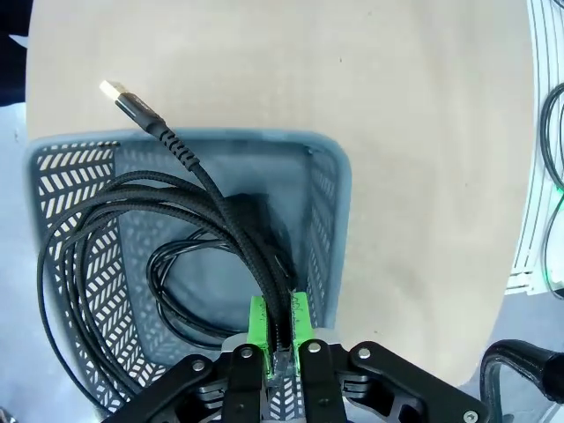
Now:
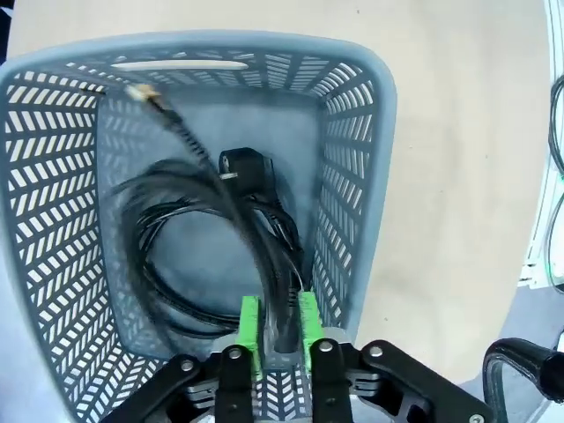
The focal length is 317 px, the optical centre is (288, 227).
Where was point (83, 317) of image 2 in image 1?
[111, 335]
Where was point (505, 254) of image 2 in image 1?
[488, 272]
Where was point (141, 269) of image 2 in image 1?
[160, 293]
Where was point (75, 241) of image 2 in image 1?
[102, 273]
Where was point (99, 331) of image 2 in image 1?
[124, 346]
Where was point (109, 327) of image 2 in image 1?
[133, 341]
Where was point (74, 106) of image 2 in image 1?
[94, 160]
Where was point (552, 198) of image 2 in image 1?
[547, 207]
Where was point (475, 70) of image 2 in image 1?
[454, 105]
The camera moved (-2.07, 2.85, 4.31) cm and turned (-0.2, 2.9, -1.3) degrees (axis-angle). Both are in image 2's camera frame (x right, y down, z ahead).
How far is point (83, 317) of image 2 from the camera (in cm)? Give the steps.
Match in image 1: (111, 335)
Lens distortion: too large to triangulate
Estimated depth ≈ 23.7 cm
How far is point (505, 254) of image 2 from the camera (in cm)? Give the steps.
Match in image 1: (488, 272)
Lens distortion: too large to triangulate
Estimated depth ≈ 30.5 cm
